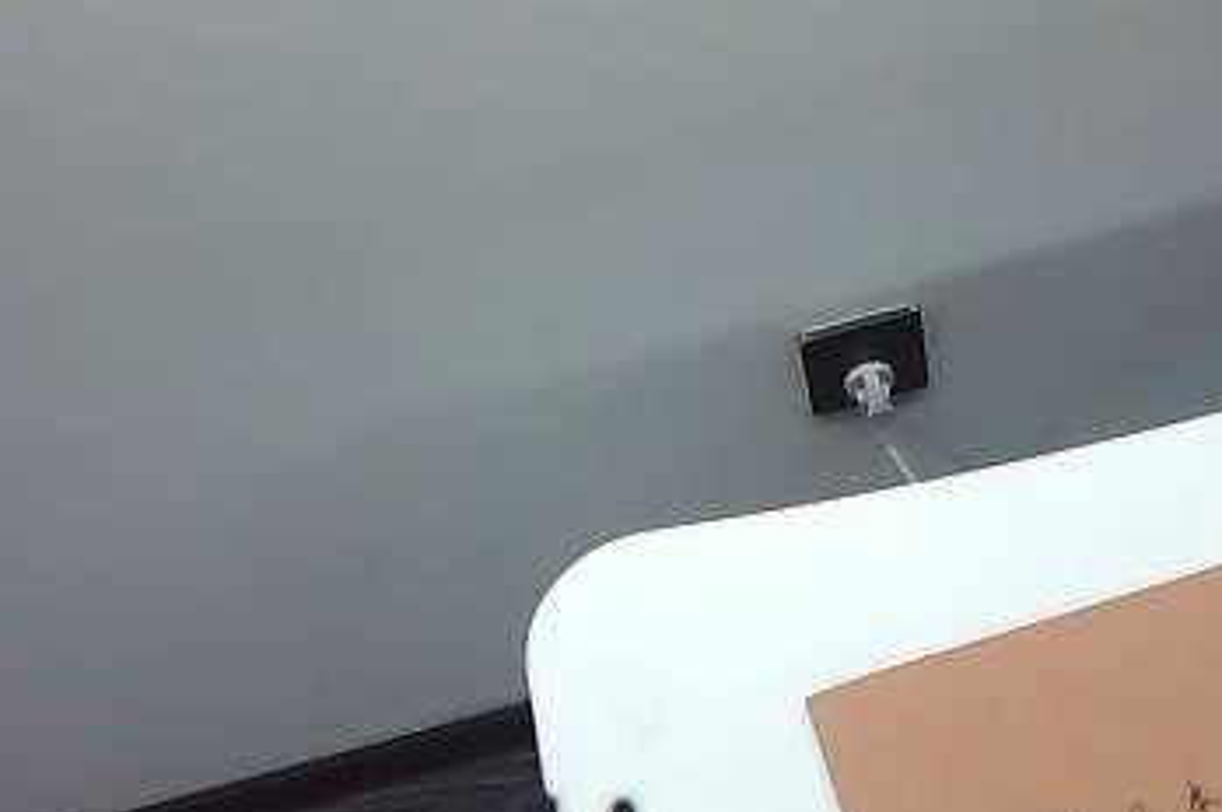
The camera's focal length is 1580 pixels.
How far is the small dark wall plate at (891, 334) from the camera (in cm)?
111.4
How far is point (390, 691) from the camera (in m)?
1.270
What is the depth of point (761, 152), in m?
0.972
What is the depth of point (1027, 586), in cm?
60.4
